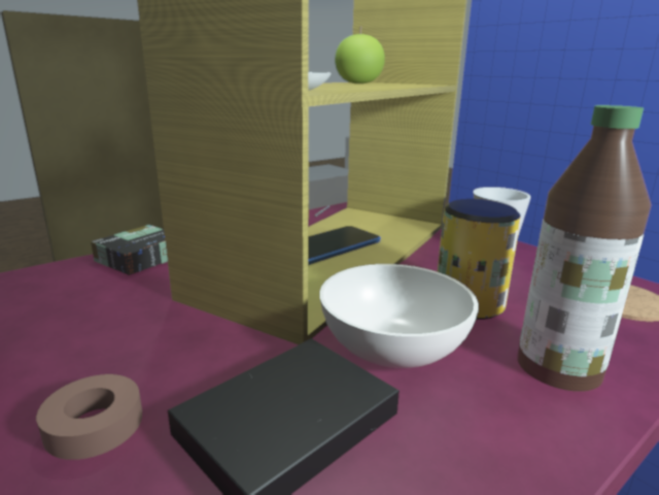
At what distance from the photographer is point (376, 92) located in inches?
17.82

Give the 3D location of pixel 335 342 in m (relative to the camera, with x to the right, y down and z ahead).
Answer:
(0.005, 0.089, 0.432)

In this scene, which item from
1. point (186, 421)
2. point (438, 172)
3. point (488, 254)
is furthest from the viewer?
point (438, 172)

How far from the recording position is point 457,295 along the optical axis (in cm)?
43.1

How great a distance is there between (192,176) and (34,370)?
0.210 metres

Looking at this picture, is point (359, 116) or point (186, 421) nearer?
point (186, 421)

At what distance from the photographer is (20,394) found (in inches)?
14.06

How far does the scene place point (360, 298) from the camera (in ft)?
1.518

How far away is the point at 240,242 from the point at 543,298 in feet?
0.856

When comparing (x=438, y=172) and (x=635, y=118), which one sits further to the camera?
(x=438, y=172)

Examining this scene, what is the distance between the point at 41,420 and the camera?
0.305 metres

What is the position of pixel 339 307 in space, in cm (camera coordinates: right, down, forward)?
(0.9, 5.7, 44.2)

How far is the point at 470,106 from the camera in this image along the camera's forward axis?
3.345 ft

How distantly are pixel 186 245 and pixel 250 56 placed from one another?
0.198 m

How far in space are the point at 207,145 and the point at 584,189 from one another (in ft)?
0.995

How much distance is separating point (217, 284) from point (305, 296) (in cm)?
10.2

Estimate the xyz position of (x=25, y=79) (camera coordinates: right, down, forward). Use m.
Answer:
(-1.206, -0.663, 1.842)

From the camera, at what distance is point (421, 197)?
0.746 m

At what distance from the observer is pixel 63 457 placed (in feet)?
0.981

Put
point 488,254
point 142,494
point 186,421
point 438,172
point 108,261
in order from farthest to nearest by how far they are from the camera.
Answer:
point 438,172, point 108,261, point 488,254, point 186,421, point 142,494

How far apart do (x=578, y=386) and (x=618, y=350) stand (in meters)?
0.091

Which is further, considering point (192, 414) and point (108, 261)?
point (108, 261)

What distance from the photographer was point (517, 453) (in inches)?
12.22
